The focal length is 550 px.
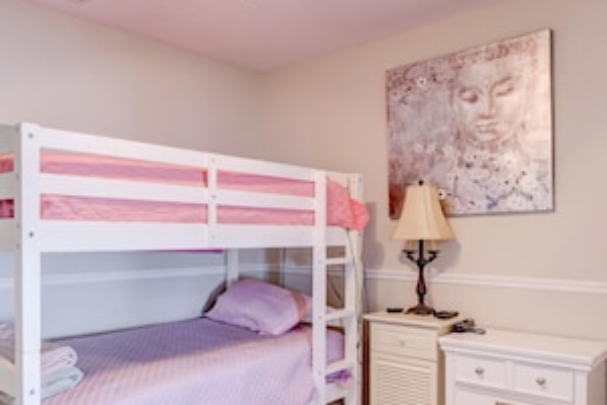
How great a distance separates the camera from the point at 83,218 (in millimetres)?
1790

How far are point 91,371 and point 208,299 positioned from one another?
148 centimetres

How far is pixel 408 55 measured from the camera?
3411 millimetres

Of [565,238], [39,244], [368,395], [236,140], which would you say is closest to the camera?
[39,244]

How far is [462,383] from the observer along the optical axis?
2.71 metres

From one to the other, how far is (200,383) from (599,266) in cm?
196

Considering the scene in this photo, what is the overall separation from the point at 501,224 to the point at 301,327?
1.22 meters

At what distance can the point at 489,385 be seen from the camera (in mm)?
2640

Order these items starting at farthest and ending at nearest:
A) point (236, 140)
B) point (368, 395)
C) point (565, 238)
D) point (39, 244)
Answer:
point (236, 140)
point (368, 395)
point (565, 238)
point (39, 244)

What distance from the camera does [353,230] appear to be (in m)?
3.15

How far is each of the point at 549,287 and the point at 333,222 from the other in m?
1.12

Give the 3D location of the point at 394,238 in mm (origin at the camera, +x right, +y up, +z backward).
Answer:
(497, -220, -3203)

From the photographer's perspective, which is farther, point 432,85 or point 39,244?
point 432,85

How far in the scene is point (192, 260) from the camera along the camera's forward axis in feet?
11.6

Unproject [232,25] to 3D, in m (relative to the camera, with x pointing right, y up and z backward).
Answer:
(-0.43, 1.01, -3.25)

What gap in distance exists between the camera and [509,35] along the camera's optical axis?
3066mm

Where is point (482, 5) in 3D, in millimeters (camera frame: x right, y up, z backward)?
(915, 1020, -3114)

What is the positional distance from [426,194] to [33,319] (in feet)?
6.92

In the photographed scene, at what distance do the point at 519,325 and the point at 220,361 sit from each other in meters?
1.59

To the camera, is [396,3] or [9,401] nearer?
[9,401]

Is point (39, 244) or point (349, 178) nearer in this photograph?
point (39, 244)

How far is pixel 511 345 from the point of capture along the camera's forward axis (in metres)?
2.64

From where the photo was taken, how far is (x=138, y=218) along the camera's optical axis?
77.6 inches
